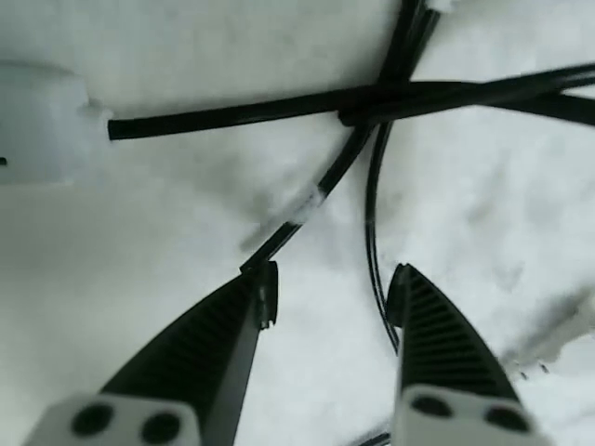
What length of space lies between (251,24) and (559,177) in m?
0.100

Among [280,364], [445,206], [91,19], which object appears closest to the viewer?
[91,19]

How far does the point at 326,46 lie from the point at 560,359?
0.131 meters

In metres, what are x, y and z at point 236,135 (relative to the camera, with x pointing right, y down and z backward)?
(-0.020, -0.026, -0.122)

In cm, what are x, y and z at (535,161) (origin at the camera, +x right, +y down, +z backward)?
(6.8, -1.8, -12.5)

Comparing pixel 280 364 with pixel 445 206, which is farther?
pixel 280 364

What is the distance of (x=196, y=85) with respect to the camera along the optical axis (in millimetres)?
116

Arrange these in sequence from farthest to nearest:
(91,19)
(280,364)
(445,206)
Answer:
1. (280,364)
2. (445,206)
3. (91,19)

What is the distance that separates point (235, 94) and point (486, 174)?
0.078m

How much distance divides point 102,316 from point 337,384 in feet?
0.293

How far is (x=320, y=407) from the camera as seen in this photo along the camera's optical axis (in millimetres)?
166

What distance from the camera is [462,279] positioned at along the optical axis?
142 mm

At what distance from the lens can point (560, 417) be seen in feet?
0.552

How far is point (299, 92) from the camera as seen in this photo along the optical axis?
117 millimetres

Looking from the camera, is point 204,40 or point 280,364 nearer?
point 204,40

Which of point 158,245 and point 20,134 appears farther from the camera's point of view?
point 158,245

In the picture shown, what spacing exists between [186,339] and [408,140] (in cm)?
8.1

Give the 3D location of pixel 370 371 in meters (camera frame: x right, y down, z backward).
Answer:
(0.024, 0.056, -0.158)

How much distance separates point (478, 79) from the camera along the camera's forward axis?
0.116m

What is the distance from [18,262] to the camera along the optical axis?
0.138 m

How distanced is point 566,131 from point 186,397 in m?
0.122

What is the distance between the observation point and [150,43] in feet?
0.367

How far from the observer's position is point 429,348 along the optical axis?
9.4 centimetres
